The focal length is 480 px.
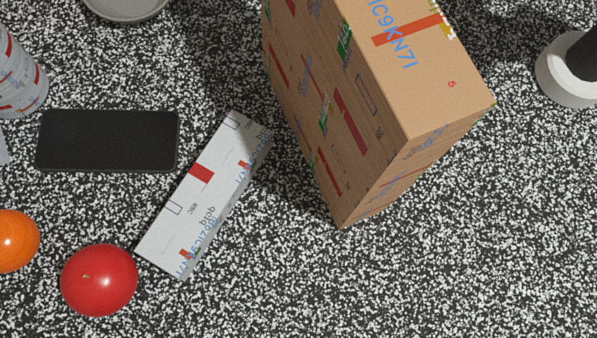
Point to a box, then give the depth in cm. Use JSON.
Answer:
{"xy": [369, 94], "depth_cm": 28.1}

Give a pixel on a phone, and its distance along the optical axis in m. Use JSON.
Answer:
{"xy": [108, 141], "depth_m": 0.522}

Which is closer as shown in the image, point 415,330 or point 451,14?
point 415,330

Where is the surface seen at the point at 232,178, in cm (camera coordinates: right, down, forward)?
(-6.6, 1.0, 48.1)

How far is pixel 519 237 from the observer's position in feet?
1.721

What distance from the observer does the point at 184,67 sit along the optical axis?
1.846ft

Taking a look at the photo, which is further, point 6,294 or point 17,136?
point 17,136

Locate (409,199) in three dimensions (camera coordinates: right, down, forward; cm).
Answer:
(12.2, 3.4, 53.0)

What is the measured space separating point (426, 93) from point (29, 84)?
0.427 metres

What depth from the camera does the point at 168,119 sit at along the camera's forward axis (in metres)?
0.533

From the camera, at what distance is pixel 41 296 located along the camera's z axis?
0.479 meters

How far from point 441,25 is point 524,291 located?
350mm

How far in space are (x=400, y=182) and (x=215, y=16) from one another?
33.6 cm

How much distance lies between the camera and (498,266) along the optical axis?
51.4 cm

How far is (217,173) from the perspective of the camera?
48.2 cm

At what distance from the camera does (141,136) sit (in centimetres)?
52.5

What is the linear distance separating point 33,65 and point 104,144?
109mm

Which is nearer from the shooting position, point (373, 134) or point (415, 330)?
point (373, 134)

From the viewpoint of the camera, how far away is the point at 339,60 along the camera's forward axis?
0.308 meters
